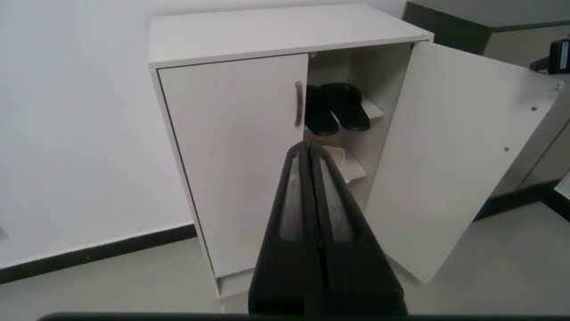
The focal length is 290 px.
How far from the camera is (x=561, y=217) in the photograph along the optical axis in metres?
1.222

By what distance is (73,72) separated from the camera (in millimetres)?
634

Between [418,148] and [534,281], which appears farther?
[534,281]

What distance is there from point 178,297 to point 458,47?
103.7cm

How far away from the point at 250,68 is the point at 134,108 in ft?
1.340

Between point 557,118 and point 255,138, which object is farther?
point 557,118

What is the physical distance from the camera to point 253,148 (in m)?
0.561

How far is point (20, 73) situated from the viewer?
1.987 ft

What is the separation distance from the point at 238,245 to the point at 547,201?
1.447m

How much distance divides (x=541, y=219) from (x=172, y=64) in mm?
1515

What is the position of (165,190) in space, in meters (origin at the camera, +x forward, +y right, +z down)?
(0.904, -0.369, 0.082)

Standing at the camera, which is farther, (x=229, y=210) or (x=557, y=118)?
(x=557, y=118)

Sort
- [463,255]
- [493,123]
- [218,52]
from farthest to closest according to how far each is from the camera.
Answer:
[463,255] → [493,123] → [218,52]

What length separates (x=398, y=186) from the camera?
30.51 inches

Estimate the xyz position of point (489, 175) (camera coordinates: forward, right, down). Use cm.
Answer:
(58.7, 41.8, 2.3)

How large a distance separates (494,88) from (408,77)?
0.159 meters

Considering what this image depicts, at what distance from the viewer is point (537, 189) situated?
1.251 metres

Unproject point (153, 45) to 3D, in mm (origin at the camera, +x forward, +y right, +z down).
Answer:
(459, -206, -188)

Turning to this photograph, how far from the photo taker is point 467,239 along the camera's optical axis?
1.114 metres

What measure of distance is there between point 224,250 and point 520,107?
26.79 inches

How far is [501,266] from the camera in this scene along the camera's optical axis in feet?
3.485

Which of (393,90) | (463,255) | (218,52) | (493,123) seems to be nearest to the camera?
(218,52)

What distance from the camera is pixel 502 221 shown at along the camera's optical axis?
1.188 meters
